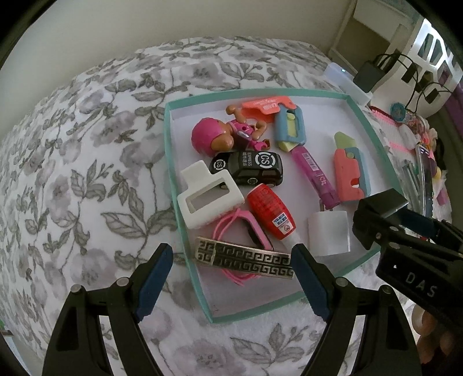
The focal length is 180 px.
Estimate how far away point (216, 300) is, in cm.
14.7
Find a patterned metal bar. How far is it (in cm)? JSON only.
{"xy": [246, 258], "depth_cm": 13.1}
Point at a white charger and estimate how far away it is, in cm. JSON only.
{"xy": [328, 232], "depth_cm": 14.5}
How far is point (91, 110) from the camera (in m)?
0.210
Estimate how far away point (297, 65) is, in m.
0.274
